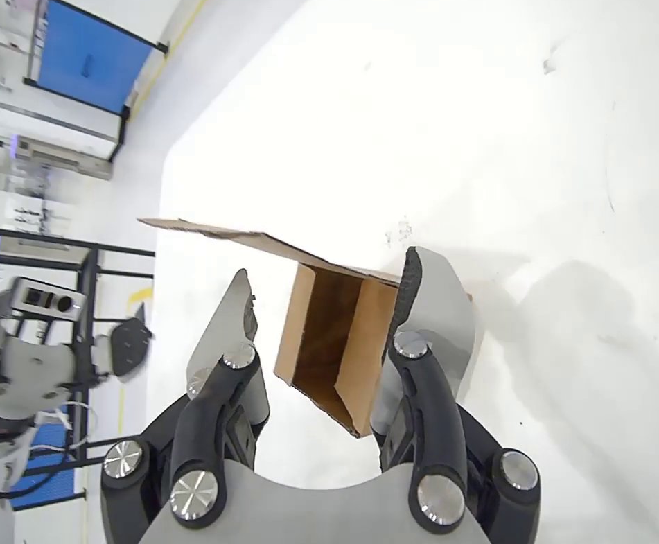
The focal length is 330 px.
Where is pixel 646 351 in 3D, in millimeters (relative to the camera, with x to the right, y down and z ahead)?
(152, 39, 148)

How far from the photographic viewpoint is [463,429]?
0.079 meters

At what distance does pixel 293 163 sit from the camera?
379 mm

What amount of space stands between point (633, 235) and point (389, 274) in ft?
0.482

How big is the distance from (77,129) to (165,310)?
3.669 meters

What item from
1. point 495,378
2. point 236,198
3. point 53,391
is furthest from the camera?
point 236,198

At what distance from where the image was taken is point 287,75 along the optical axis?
41.1 cm

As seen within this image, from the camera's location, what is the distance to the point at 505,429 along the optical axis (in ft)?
0.629

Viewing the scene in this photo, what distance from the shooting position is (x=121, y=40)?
8.641 ft

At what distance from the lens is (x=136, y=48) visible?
2720mm

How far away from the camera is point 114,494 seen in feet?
0.218

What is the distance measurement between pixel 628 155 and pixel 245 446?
0.717ft

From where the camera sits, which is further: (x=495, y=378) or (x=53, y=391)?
(x=53, y=391)

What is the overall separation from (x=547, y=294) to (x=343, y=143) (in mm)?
227

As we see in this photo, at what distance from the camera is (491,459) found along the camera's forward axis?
2.78 inches

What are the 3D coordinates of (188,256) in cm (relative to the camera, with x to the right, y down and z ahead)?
(-24.2, -2.7, 56.6)

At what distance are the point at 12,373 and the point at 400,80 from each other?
1.289 ft

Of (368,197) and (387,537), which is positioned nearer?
(387,537)

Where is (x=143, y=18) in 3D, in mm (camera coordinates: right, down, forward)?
(-1494, -2018, 2501)

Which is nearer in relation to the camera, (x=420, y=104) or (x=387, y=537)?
(x=387, y=537)

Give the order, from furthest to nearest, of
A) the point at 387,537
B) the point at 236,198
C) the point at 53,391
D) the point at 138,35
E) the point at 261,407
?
the point at 138,35 → the point at 236,198 → the point at 53,391 → the point at 261,407 → the point at 387,537

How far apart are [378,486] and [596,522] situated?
6.98 inches

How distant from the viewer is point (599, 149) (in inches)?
6.68
